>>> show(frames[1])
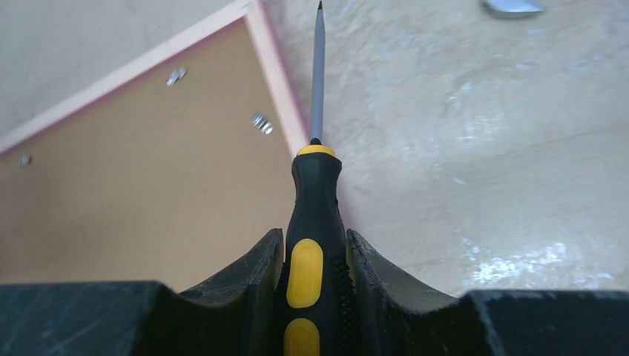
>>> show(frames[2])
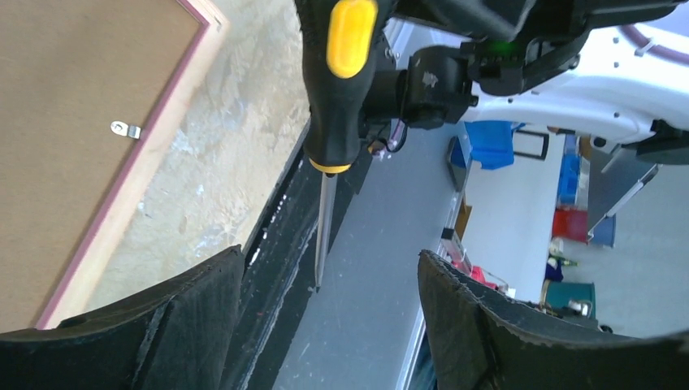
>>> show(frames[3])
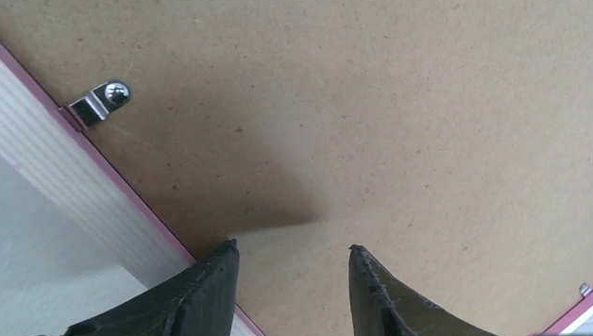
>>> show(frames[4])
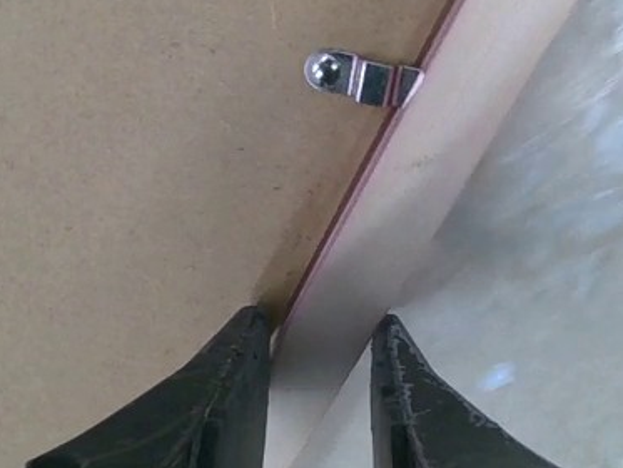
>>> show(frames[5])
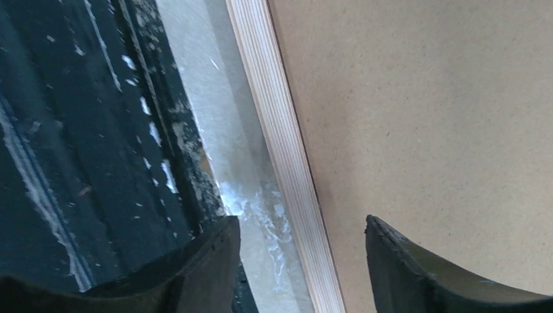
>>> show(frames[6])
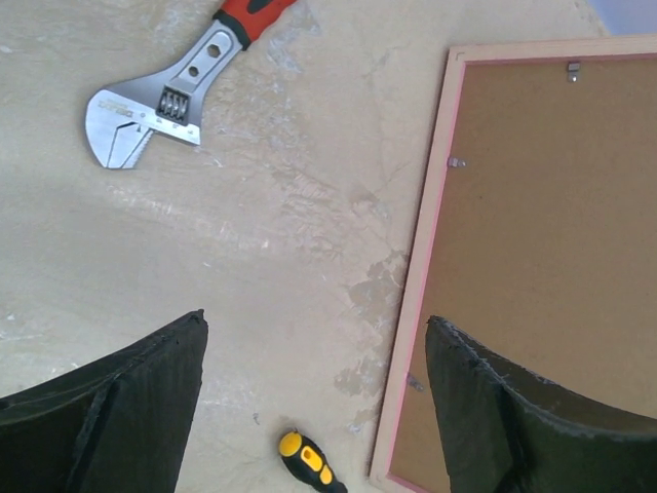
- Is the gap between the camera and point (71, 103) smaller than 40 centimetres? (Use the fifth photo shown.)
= yes
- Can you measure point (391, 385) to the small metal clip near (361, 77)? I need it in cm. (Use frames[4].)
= 6
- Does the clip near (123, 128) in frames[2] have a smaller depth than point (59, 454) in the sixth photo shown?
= no
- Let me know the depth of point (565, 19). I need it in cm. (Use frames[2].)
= 23
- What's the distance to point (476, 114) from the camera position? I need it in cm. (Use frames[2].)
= 39
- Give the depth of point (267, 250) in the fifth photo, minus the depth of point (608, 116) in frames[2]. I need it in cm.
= -15
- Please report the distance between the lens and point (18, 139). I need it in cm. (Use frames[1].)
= 36
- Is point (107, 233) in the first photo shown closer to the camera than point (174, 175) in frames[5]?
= no
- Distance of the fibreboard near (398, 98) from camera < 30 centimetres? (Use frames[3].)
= yes
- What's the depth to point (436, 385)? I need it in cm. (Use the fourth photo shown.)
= 10
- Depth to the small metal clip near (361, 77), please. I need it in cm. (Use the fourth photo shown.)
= 13
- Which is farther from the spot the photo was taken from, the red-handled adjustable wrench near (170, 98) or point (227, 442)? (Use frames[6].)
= point (227, 442)
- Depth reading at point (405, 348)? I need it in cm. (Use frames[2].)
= 71
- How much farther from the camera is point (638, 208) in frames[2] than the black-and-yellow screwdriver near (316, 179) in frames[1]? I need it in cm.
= 242
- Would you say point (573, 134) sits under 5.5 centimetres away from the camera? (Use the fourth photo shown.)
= no
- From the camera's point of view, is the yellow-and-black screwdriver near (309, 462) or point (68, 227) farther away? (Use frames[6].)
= yellow-and-black screwdriver near (309, 462)
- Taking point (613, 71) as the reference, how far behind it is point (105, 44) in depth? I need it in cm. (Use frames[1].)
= 12
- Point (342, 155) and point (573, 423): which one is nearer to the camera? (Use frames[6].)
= point (573, 423)
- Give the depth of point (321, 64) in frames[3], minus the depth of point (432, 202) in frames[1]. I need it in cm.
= -10
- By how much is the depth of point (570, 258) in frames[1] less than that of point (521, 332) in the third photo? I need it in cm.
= 8
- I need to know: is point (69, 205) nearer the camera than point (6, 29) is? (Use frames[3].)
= no
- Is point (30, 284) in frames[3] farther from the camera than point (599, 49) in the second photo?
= no
